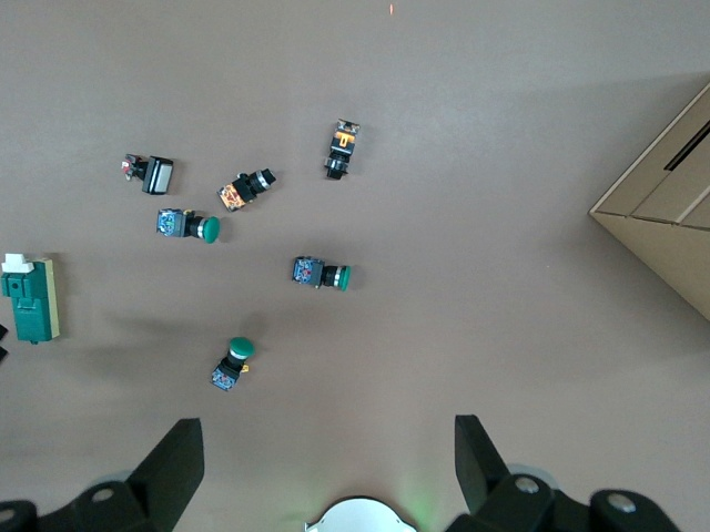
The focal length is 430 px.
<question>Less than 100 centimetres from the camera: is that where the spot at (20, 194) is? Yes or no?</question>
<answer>Yes.</answer>
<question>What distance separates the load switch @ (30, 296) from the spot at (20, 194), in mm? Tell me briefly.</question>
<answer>The spot at (20, 194) lies at a distance from the load switch @ (30, 296) of about 149 millimetres.</answer>
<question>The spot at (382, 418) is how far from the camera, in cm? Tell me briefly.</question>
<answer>The spot at (382, 418) is at a depth of 68.3 centimetres.</answer>
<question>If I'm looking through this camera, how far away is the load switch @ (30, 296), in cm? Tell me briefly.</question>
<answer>The estimated depth of the load switch @ (30, 296) from the camera is 60.5 centimetres.</answer>
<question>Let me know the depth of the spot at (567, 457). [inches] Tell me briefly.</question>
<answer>Along the camera's viewing axis, the spot at (567, 457) is 27.3 inches out.</answer>
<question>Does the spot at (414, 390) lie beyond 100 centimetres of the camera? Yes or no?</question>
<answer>No.</answer>
